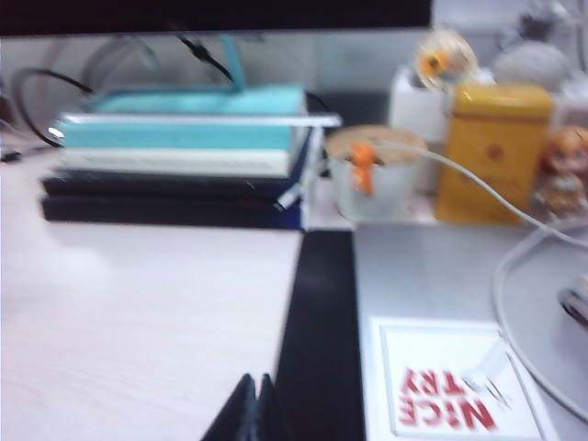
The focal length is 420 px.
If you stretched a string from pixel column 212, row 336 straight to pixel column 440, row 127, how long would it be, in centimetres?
Approx. 32.2 centimetres

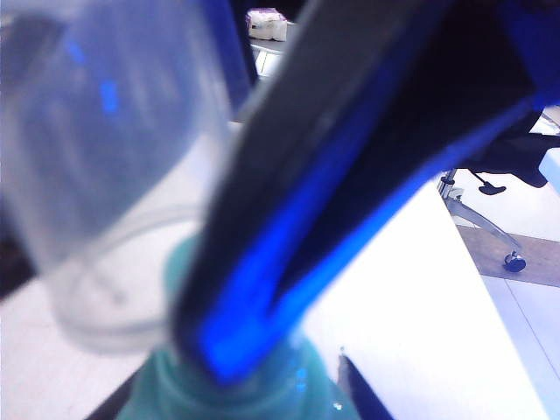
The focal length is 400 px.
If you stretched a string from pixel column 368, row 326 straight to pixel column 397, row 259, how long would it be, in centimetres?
Approx. 5.6 centimetres

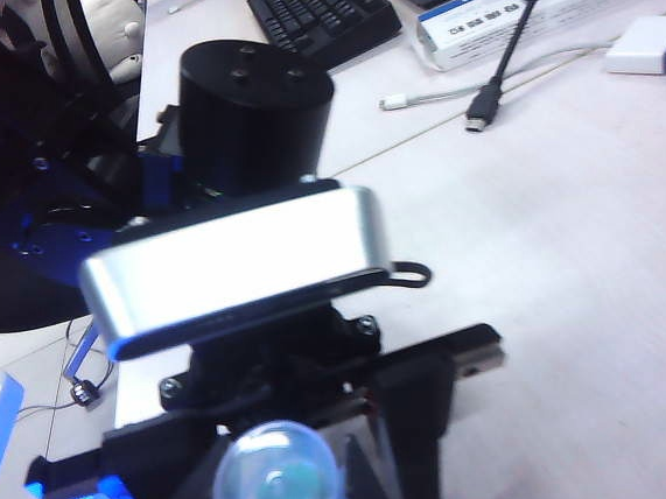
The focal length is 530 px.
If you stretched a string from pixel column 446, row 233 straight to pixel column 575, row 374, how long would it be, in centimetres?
Approx. 12.1 centimetres

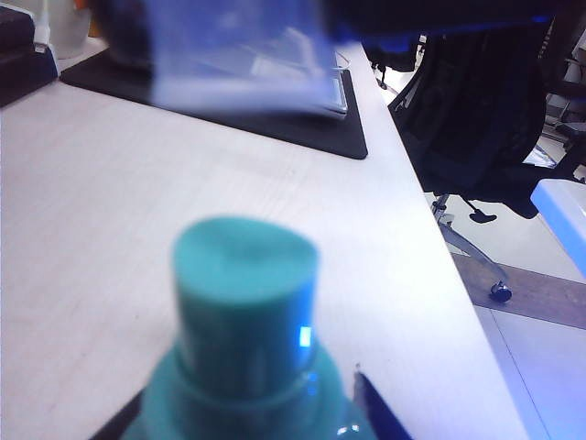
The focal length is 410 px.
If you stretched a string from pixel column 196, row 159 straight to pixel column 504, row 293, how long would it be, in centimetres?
Approx. 127.2 centimetres

